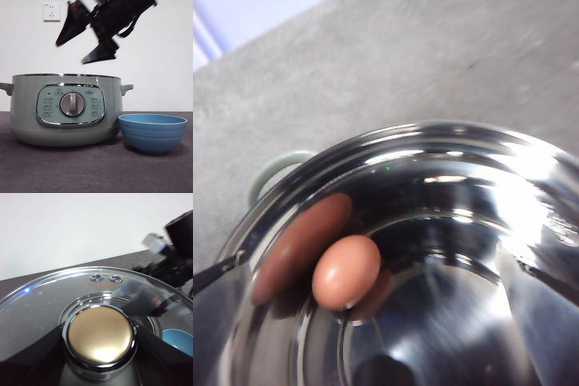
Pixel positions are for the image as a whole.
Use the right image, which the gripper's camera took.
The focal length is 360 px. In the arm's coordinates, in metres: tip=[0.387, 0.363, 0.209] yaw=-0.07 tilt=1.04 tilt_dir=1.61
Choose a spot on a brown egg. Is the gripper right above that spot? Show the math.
Brown egg: at (346, 271)
Where the gripper would land: (420, 372)
Offset right in the image ≈ -0.036 m
Offset up in the image ≈ 0.042 m
Image right, in the arm's axes = (cos(yaw), sin(yaw)) = (cos(-0.07), sin(-0.07)) = (0.998, -0.070)
Image up, in the arm's axes = (-sin(yaw), cos(yaw)) = (0.070, 0.998)
Move = offset right × image right + offset up × image up = -0.036 × (0.998, -0.070) + 0.042 × (0.070, 0.998) = (-0.033, 0.044) m
New position = tip + move = (0.387, 0.363) + (-0.033, 0.044) = (0.354, 0.407) m
Length of the move = √((-0.033)² + 0.044²) = 0.055 m
Lined up (within 0.02 m)? 0.055 ≥ 0.02, so no
